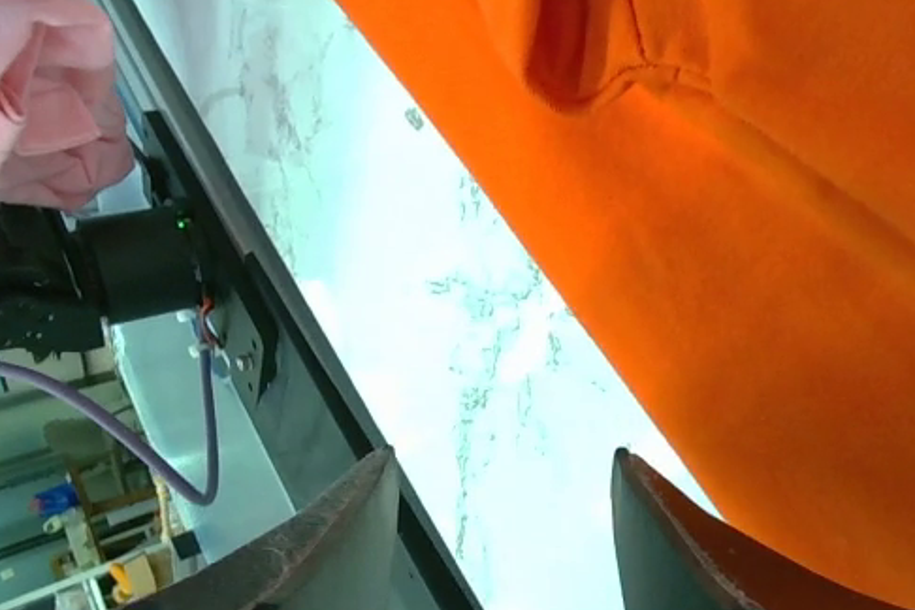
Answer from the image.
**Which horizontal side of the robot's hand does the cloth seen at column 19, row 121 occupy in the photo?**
left

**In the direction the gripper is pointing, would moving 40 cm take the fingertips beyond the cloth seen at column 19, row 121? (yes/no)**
yes

